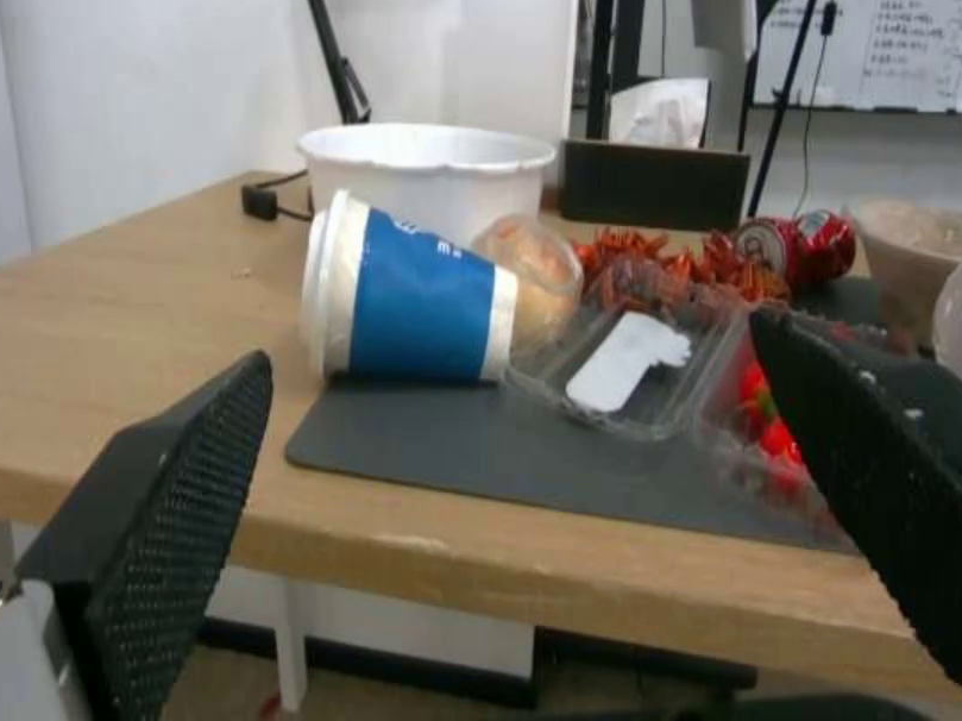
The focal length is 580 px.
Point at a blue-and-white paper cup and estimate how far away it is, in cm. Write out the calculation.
Position in the image: (397, 302)
Edges: (305, 279), (514, 305)
Apparent size = sqrt((514 - 305)^2 + (305 - 279)^2) = 211 px
Real size ≈ 11.7 cm
Distance from the camera = focal length * real size / apparent size = 580 * 11.7 / 211 = 32.2 cm
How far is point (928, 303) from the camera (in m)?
0.390
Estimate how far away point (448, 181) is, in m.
0.400
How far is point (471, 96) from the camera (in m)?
0.784
